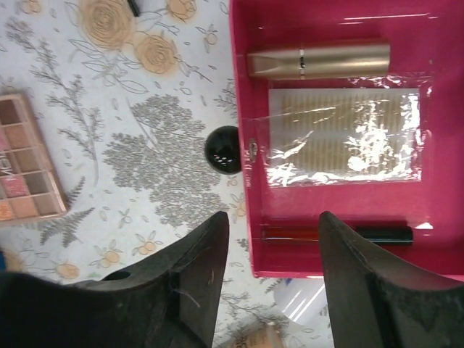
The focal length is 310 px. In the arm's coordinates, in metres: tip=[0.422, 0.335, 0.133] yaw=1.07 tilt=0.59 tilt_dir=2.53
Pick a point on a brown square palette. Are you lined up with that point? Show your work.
Brown square palette: pixel (8, 164)
Going straight down, the gripper lands at: (266, 173)
Gap right in the picture ≈ -0.205 m
Gap up in the picture ≈ 0.001 m
Picture right, in the arm's axes = (cos(yaw), sin(yaw)) = (cos(1.07), sin(1.07)) = (0.480, 0.877)
Picture up, in the arm's axes = (-sin(yaw), cos(yaw)) = (-0.877, 0.480)
Move = gap right × picture right + gap up × picture up = -0.205 × (0.480, 0.877) + 0.001 × (-0.877, 0.480) = (-0.099, -0.179) m
Goal = tip + move = (0.422, 0.335) + (-0.099, -0.179) = (0.323, 0.156) m
Distance to move = √((-0.099)² + (-0.179)²) = 0.205 m
Lined up (within 0.02 m)? 0.205 ≥ 0.02, so no
